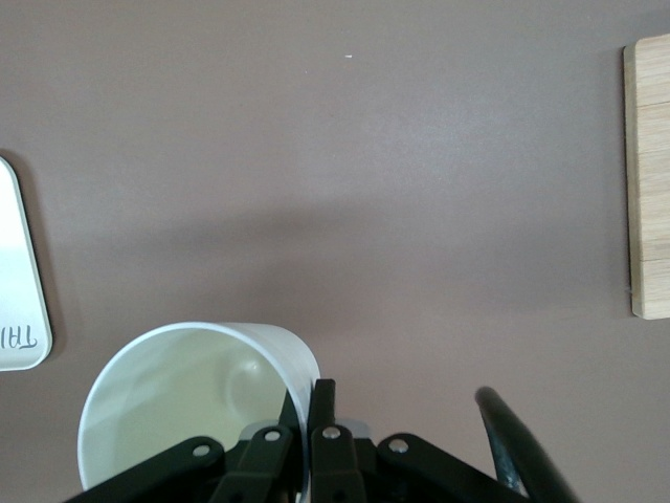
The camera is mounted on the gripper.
Operator: How much distance separates the camera from the spot at pixel x=241, y=130?
Robot: 36.7 centimetres
Operator: How much distance separates the camera from the spot at pixel x=184, y=73?
Robot: 36.1 centimetres
Operator: How much distance separates the camera from the spot at pixel x=264, y=56?
Robot: 35.4 centimetres
Operator: How much distance separates the camera from the spot at pixel x=472, y=390?
Robot: 39.5 centimetres
Operator: How much distance separates the camera from the spot at pixel x=328, y=247?
Robot: 38.0 centimetres
Operator: How much distance separates the camera from the spot at pixel x=238, y=238?
Robot: 38.4 centimetres
